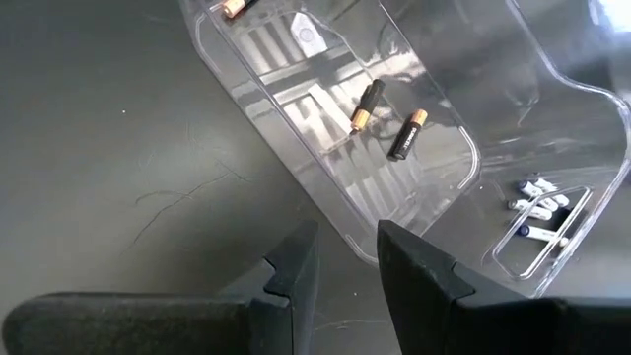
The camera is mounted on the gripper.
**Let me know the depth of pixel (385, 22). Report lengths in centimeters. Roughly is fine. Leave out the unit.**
27

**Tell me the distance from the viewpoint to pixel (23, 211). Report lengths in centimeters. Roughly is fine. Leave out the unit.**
18

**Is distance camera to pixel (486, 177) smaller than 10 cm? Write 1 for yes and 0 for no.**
0

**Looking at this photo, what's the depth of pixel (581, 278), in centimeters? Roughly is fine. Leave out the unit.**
31

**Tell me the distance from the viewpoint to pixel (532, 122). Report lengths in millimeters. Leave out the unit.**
311

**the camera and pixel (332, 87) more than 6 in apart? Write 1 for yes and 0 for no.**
1

